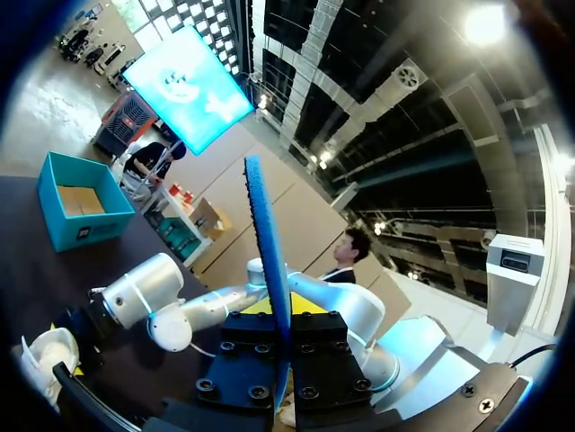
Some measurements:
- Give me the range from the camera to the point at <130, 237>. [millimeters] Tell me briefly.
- The distance from the camera to the point at <130, 237> is 638 mm.
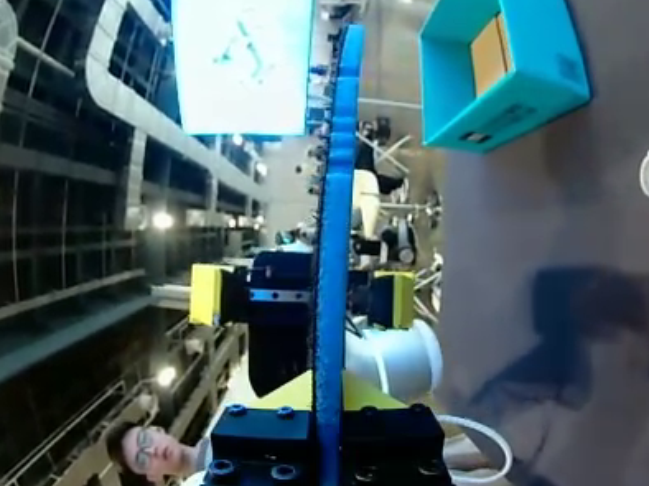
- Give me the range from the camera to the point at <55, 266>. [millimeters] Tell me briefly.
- The distance from the camera to the point at <55, 266> is 3480 mm.
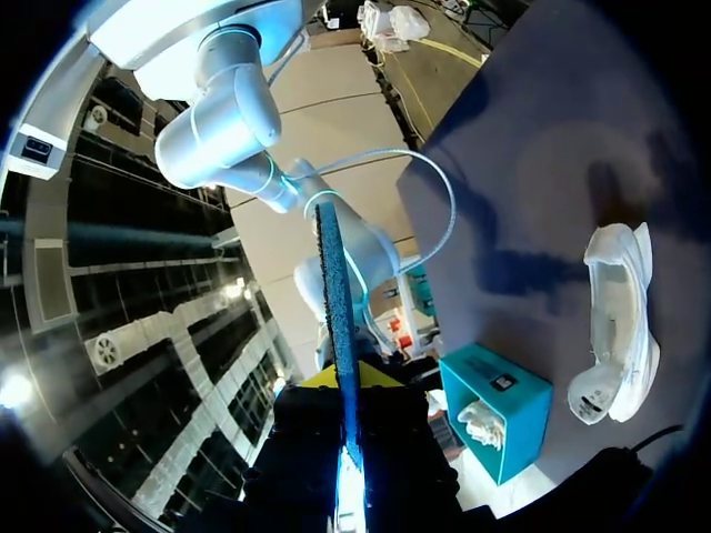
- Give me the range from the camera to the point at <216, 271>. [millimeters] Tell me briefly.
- The distance from the camera to the point at <216, 271> is 6602 mm.
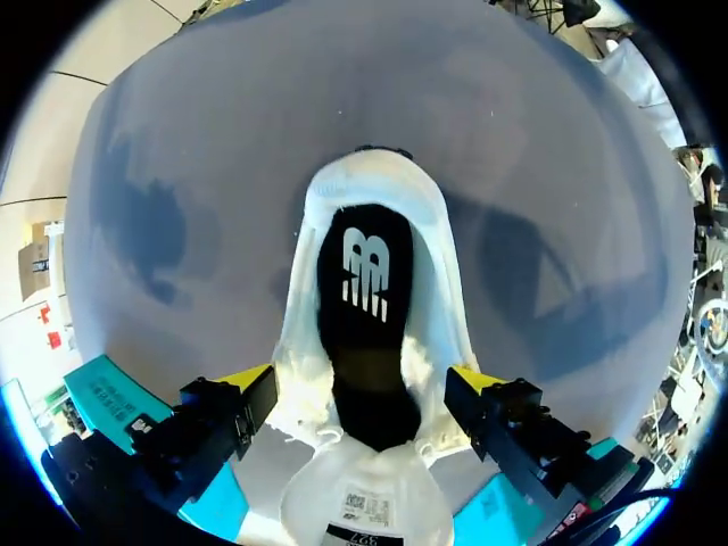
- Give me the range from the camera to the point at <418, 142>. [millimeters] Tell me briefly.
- The distance from the camera to the point at <418, 142> is 165 mm.
